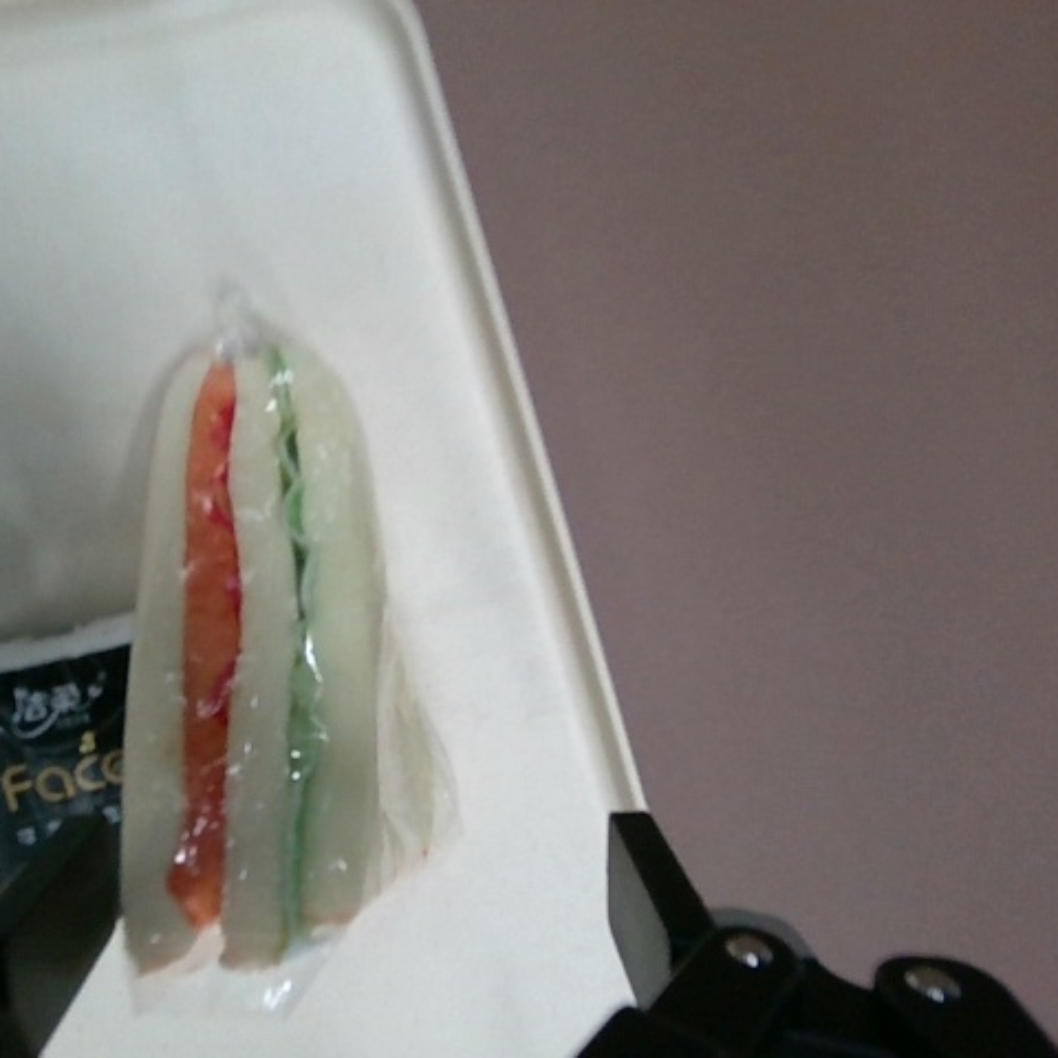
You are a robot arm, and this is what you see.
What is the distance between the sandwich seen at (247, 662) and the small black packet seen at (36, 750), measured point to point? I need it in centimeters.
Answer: Straight line: 6.4cm.
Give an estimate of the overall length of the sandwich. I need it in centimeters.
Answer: close to 19.8cm
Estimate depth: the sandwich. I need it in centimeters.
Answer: 18.9cm from the camera.
